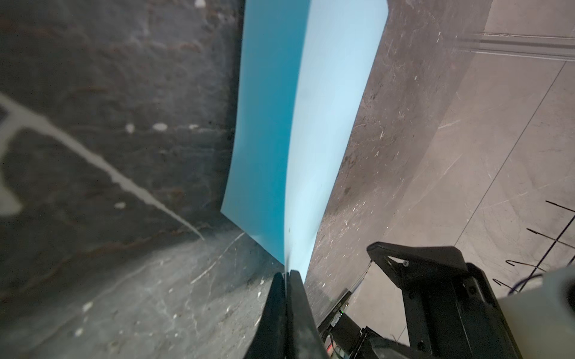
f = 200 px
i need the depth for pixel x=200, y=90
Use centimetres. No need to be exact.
approximately 6 centimetres
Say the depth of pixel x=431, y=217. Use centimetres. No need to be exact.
approximately 66 centimetres
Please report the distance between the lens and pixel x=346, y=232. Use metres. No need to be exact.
approximately 0.28 metres
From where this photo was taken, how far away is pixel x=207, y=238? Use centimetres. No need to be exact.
approximately 9 centimetres
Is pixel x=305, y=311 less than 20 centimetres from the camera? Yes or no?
yes
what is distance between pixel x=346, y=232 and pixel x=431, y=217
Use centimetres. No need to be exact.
approximately 55 centimetres
